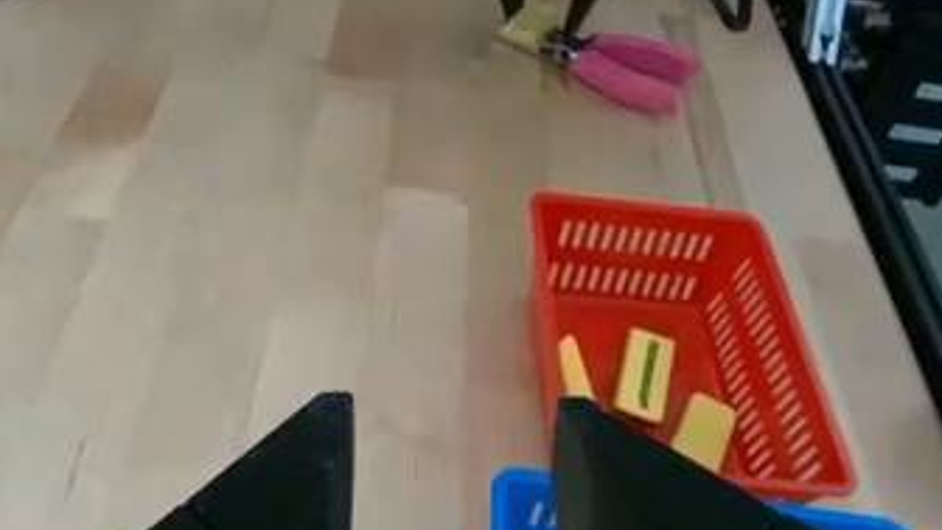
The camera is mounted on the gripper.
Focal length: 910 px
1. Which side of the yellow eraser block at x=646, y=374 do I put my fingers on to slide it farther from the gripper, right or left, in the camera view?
left
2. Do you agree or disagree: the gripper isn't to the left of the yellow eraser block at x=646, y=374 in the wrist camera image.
disagree
